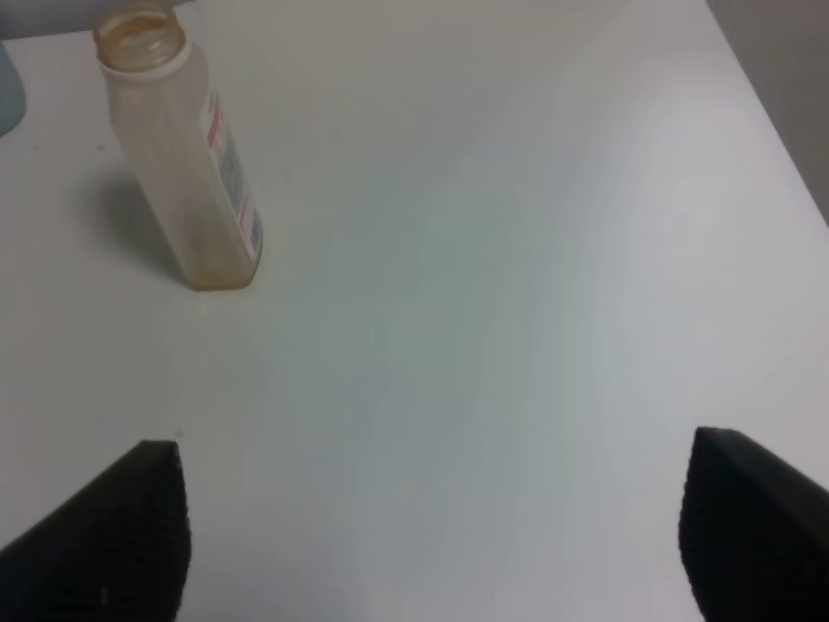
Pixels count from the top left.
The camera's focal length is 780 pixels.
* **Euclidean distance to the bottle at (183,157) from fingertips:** 26 centimetres
